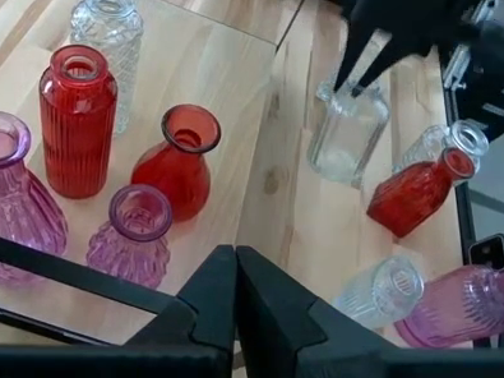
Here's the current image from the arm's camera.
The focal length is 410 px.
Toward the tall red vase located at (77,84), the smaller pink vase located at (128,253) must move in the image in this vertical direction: up.
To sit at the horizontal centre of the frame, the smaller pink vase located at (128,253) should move right.
